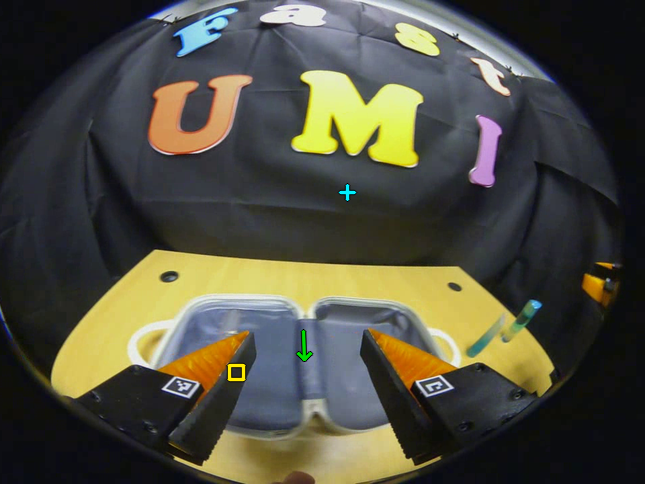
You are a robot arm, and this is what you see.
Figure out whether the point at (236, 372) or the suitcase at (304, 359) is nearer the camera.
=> point at (236, 372)
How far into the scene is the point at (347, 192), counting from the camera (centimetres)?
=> 51.7
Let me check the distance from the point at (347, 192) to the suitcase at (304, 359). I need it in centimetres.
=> 42.9
